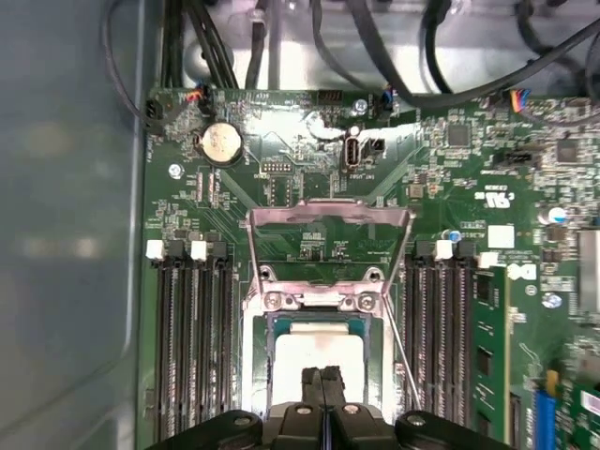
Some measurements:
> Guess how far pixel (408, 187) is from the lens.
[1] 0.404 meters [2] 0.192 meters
[2]
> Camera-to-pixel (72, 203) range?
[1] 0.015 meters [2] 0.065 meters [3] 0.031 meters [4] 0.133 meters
[4]
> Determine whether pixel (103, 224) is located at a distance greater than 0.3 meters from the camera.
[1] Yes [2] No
[2]
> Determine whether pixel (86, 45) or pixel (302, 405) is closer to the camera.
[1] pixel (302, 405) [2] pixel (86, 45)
[1]
